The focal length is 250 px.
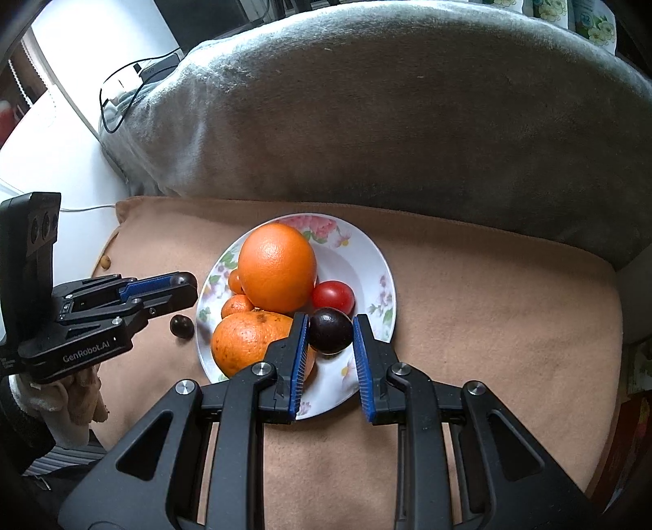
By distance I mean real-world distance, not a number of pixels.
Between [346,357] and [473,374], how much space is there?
9.8cm

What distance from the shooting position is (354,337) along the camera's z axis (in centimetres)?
11.5

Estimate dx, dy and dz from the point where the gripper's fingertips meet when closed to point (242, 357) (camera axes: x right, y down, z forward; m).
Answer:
(-0.051, 0.022, 0.005)

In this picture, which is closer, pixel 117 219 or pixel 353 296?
pixel 353 296

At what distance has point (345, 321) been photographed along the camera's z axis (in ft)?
0.39

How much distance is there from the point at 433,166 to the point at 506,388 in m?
0.18

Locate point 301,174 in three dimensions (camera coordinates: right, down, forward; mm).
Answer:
(-24, -75, 217)

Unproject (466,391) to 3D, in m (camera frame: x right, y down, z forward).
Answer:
(0.044, 0.042, 0.062)

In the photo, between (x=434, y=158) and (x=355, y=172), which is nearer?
(x=434, y=158)

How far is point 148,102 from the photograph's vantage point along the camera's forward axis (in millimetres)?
193

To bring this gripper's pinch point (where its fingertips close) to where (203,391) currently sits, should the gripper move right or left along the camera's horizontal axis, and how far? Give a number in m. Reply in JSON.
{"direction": "left", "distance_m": 0.042}

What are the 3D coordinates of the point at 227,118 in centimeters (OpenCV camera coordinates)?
(-8.2, -11.4, 17.0)

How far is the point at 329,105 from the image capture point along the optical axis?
0.15 meters

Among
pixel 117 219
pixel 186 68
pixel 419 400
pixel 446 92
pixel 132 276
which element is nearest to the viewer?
pixel 419 400

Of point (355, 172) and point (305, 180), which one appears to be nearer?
point (355, 172)

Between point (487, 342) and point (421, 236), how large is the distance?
0.11m

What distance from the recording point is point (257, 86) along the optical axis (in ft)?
0.47

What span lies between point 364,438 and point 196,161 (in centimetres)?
30.2

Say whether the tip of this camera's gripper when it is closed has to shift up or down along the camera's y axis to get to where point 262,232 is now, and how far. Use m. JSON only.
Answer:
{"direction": "up", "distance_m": 0.056}

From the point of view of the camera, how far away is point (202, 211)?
1.097 ft

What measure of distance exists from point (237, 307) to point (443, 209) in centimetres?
19.3

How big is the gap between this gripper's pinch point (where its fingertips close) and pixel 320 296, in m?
0.06

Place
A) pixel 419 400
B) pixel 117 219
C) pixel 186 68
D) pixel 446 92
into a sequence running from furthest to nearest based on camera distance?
pixel 117 219 → pixel 186 68 → pixel 446 92 → pixel 419 400

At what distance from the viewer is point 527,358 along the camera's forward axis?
137 mm

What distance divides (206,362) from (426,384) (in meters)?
0.19

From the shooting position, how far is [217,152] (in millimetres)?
207

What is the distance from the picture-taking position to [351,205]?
0.781 ft
